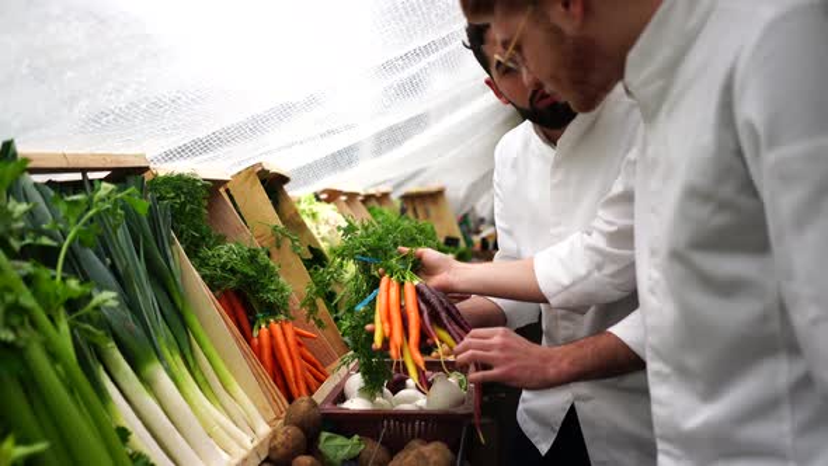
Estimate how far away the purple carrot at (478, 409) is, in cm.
207.4
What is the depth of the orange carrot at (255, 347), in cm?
276.2
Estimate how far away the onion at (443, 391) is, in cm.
233.4
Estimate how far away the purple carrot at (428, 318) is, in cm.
222.5
